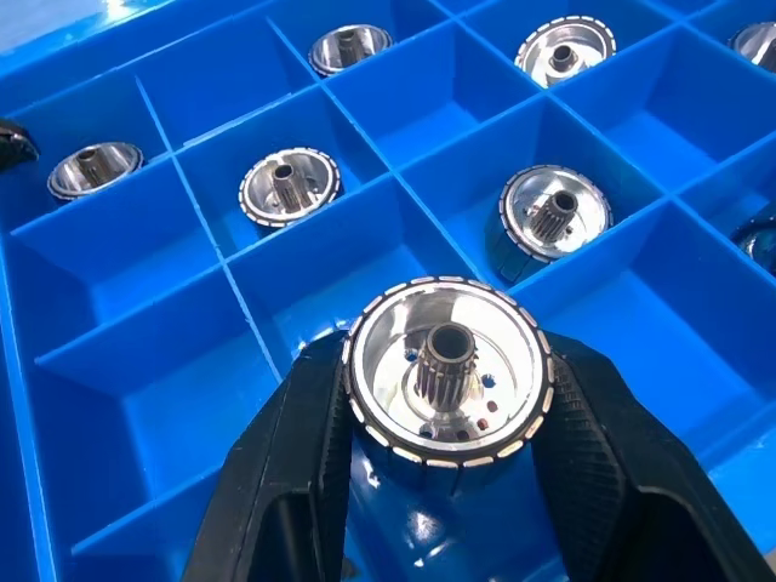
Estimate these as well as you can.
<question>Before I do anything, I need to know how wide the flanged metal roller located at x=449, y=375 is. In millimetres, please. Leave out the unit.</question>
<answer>35</answer>
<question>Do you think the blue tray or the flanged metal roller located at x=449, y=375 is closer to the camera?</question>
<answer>flanged metal roller</answer>
